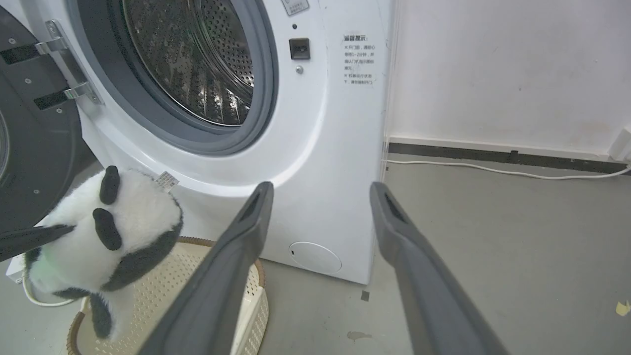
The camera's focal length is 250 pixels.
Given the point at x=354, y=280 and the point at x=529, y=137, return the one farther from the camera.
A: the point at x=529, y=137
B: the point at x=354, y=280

A

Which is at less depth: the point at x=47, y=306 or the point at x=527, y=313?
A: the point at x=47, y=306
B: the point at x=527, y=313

B

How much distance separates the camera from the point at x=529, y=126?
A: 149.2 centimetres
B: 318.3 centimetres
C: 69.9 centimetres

C

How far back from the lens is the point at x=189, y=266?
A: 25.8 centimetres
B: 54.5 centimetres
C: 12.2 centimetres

B

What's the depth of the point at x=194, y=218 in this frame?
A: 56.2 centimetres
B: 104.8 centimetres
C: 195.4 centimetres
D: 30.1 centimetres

A

